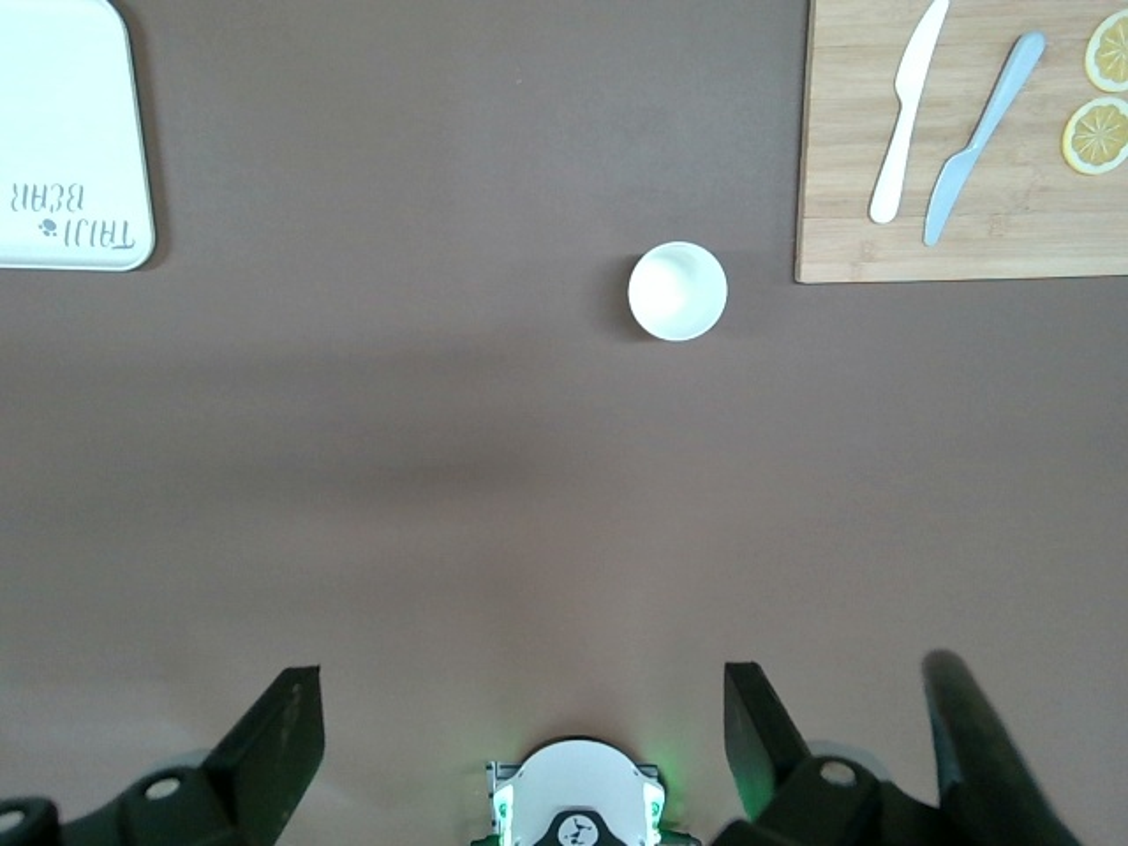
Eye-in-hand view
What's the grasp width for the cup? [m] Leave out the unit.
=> 0.078
